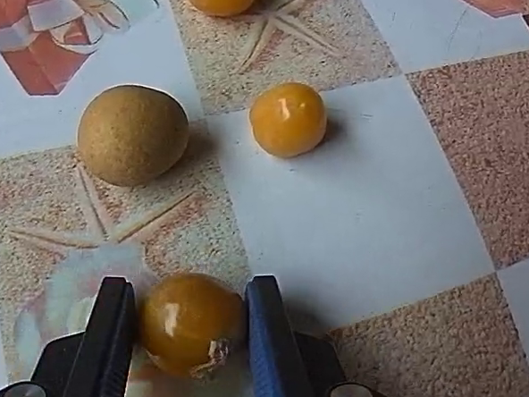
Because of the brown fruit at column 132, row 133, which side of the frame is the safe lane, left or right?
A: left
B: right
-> B
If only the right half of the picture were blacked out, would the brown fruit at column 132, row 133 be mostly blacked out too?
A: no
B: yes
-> A
